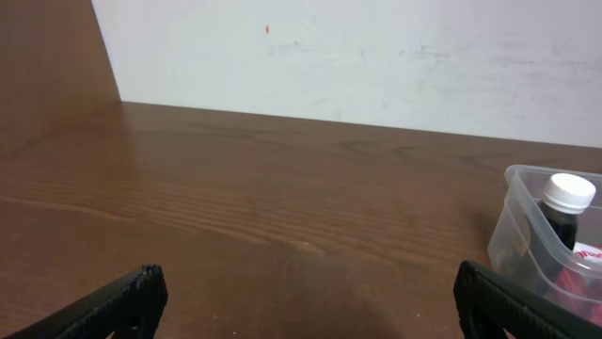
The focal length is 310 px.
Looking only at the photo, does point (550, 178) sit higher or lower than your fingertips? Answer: Point (550, 178) is higher in the photo.
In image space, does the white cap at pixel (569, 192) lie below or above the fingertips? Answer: The white cap at pixel (569, 192) appears above the fingertips in the shot.
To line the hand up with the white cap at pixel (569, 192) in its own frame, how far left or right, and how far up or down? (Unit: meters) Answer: You'd move 0.211 m right and 0.049 m down.
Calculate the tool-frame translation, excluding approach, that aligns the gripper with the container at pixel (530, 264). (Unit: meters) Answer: Move the gripper 0.181 m right and 0.101 m down.
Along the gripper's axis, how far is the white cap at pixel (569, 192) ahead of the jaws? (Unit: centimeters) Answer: About 13.6 cm.
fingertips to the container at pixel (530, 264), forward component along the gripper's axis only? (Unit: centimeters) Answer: Approx. 11.3 cm.
